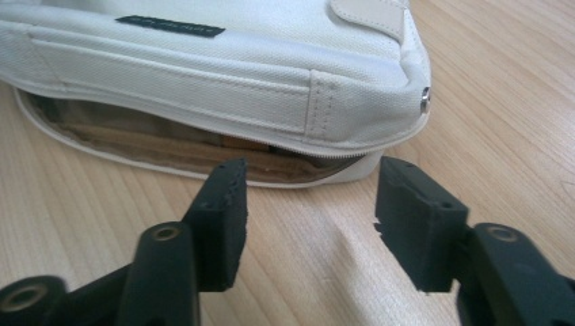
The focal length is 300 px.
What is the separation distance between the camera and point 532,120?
17.3 centimetres

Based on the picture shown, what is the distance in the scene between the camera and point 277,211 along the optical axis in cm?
15.2

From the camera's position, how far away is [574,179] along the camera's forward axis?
157 mm

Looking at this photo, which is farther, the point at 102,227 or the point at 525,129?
the point at 525,129

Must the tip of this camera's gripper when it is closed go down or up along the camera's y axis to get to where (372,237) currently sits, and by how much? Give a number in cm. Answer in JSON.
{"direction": "down", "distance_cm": 3.0}

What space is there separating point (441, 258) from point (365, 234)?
0.244 ft

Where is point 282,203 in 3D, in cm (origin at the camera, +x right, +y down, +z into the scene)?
(-0.2, 2.1, 15.4)

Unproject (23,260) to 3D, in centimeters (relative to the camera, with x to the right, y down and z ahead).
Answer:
(-12.9, 4.8, 14.3)

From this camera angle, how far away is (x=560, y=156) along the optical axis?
163 mm

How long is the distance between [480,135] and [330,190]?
0.10m

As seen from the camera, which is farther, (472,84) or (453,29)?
(453,29)

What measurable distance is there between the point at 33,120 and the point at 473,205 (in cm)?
23.3

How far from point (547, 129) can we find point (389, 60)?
117mm

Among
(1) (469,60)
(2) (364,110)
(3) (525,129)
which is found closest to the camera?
(2) (364,110)

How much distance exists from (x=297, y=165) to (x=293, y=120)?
38 millimetres

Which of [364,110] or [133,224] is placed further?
[133,224]

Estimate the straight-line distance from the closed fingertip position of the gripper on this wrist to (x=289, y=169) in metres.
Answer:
0.04

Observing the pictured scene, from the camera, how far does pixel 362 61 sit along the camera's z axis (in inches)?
4.57

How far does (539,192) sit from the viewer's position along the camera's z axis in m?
0.15

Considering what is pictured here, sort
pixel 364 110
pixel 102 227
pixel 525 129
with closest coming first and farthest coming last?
pixel 364 110 → pixel 102 227 → pixel 525 129

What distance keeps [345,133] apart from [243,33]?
0.06 meters

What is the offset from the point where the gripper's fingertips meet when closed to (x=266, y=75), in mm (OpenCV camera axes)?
(-17, -40, 0)

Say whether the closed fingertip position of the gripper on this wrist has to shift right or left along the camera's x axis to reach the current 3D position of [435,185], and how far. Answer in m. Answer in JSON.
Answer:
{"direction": "right", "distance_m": 0.032}

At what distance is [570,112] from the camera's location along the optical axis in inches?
6.90

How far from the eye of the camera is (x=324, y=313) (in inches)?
5.18

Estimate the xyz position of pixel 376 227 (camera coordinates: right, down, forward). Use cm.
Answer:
(4.5, 3.3, 14.8)

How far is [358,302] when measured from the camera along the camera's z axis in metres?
0.13
